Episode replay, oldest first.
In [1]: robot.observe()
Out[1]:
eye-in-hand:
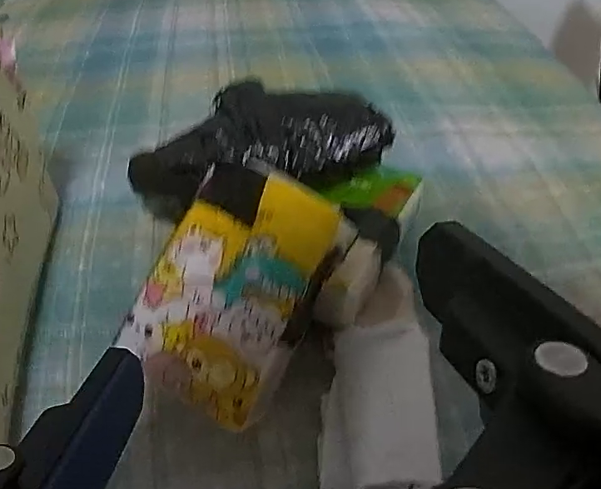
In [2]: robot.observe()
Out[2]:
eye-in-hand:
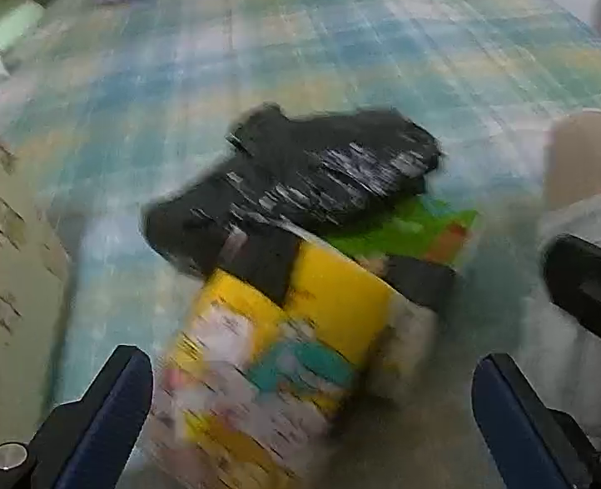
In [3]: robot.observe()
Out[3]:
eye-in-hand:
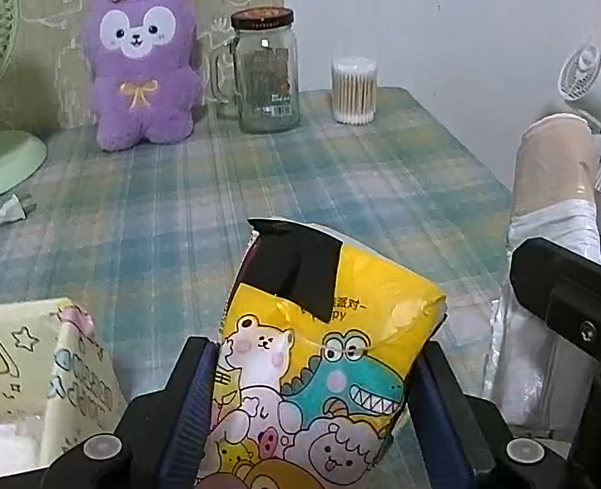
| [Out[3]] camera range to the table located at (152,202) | 0.482 m |
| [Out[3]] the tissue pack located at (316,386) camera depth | 0.107 m |
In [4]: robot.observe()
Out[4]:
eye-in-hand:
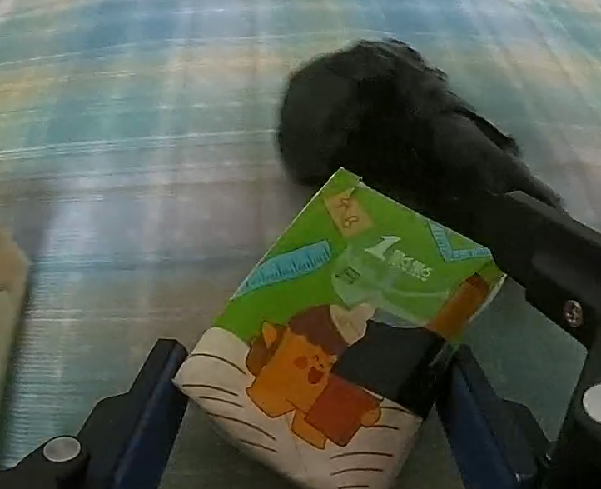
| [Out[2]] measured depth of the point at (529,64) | 0.288 m |
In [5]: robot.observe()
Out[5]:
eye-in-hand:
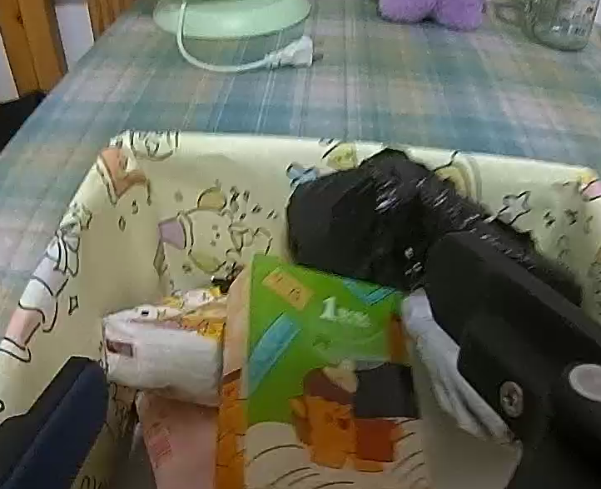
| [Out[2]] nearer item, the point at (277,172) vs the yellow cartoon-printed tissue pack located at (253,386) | the yellow cartoon-printed tissue pack located at (253,386) |
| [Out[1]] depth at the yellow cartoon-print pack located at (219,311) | 0.145 m |
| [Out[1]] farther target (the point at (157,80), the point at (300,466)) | the point at (157,80) |
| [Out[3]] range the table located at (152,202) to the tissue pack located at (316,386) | 0.409 m |
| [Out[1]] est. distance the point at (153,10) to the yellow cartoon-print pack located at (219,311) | 0.333 m |
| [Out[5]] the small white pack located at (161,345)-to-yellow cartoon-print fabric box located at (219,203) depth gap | 0.045 m |
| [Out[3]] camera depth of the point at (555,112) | 0.801 m |
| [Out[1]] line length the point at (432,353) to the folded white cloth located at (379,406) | 0.039 m |
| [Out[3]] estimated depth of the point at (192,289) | 0.380 m |
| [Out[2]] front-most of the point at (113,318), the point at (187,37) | the point at (113,318) |
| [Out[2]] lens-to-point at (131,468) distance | 0.145 m |
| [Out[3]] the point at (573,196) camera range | 0.122 m |
